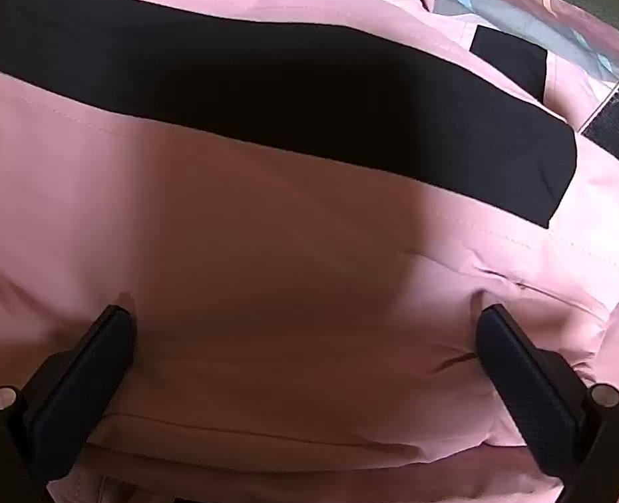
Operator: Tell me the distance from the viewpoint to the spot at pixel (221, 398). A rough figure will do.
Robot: ~4 in
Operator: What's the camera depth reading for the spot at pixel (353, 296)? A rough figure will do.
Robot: ~4 in
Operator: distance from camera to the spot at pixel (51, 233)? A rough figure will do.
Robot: ~4 in
